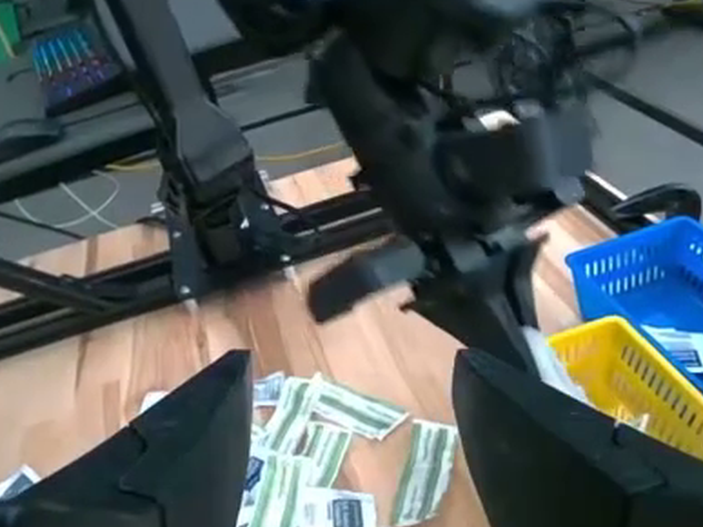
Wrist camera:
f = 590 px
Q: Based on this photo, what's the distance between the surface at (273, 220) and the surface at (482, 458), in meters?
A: 0.561 m
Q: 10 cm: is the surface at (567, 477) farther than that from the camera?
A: no
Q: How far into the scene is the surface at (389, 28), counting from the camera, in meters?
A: 0.261 m
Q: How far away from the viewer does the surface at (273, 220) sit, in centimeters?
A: 63.8 cm
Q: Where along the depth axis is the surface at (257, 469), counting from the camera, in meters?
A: 0.427 m
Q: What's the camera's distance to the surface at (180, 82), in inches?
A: 19.6 in
